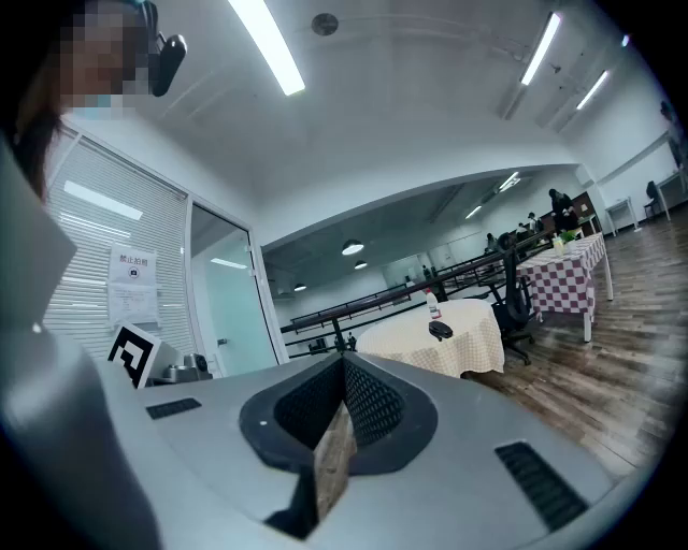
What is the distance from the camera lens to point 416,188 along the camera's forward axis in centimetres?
190.2

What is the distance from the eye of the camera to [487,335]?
650 mm

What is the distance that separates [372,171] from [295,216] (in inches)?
49.39

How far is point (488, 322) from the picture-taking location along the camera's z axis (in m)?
0.69

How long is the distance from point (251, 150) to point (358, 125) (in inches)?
71.84

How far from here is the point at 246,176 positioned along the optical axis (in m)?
2.20

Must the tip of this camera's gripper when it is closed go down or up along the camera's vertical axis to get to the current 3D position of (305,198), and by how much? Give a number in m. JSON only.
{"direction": "up", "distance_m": 1.119}

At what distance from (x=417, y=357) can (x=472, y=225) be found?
7839 millimetres

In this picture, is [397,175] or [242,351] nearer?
[242,351]

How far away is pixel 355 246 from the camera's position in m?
3.65

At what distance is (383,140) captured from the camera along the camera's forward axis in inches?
81.36

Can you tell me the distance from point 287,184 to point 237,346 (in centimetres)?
230.9

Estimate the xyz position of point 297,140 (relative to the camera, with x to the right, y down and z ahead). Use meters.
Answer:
(-0.748, -2.187, 2.172)

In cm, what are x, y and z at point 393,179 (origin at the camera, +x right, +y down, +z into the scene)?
(68.8, -125.4, 195.2)

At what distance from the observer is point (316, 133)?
7.272 feet

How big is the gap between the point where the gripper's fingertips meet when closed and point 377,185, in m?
2.29

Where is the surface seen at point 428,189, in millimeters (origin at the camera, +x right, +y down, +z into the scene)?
(1200, -1172, 1973)

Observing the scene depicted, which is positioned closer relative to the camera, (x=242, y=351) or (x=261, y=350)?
(x=242, y=351)

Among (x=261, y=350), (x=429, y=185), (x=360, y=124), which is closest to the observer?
(x=261, y=350)

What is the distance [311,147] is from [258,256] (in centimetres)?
194.7

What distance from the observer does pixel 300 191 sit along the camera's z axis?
219.0cm

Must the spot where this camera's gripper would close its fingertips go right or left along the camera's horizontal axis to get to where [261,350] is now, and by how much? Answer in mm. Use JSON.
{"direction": "left", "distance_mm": 911}

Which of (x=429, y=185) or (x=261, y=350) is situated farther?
(x=429, y=185)

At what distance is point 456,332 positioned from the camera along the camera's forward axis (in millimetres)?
687

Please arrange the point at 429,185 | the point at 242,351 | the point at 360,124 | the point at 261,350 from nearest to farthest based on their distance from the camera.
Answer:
the point at 242,351
the point at 261,350
the point at 429,185
the point at 360,124

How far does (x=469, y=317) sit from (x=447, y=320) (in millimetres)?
139

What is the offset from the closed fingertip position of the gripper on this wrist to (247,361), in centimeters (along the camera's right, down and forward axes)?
(-99.8, 88.5, 134.1)
